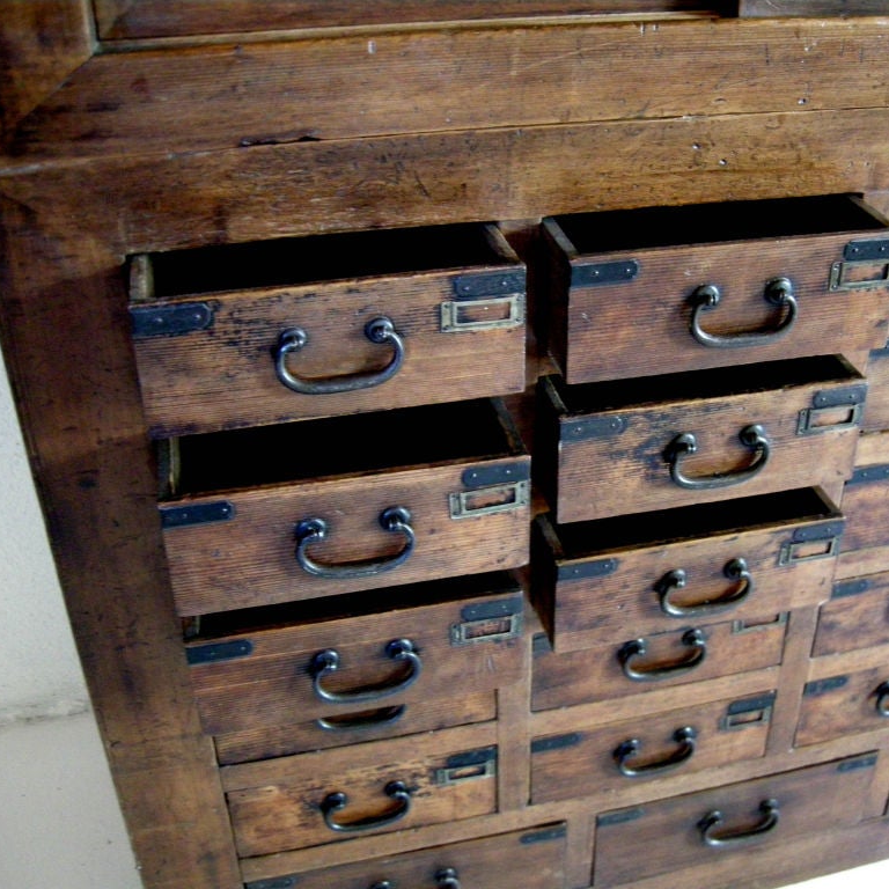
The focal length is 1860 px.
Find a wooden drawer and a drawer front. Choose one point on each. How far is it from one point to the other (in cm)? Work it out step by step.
Wooden drawer: at (325, 325), depth ≈ 117.7 cm
Drawer front: at (720, 285), depth ≈ 126.1 cm
Offset in the image plane ≈ 25.7 cm
Depth offset = 126.1 - 117.7 = 8.4 cm
Straight-line distance = √(offset in the image plane² + depth offset²) = √(25.7² + 8.4²) = 27.0 cm
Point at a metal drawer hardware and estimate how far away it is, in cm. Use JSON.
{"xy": [344, 382], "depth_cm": 118.8}
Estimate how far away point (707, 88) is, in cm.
125.6
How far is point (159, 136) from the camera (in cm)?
115.8
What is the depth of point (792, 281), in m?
1.271
